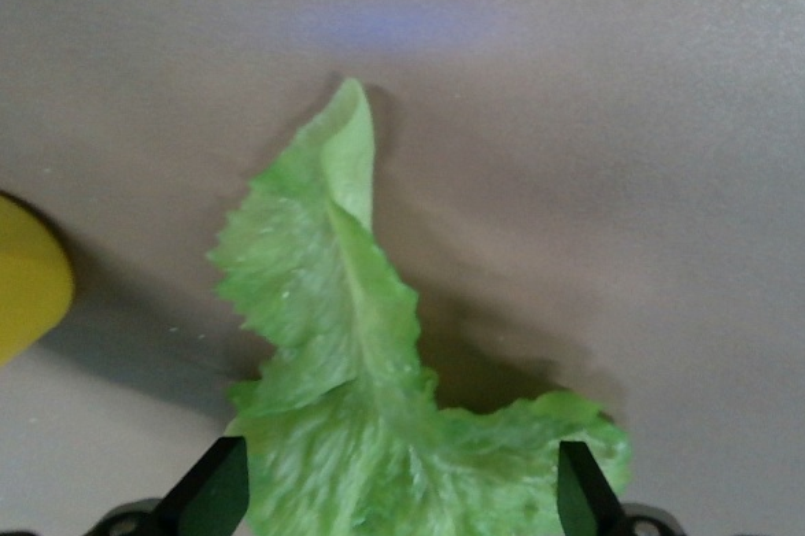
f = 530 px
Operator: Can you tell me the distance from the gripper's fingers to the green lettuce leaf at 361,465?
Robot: 1.6 cm.
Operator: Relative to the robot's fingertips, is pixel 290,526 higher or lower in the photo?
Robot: Lower.
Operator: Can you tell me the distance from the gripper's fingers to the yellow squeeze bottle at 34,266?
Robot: 11.3 cm.
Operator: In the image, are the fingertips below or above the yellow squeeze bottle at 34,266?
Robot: Below.
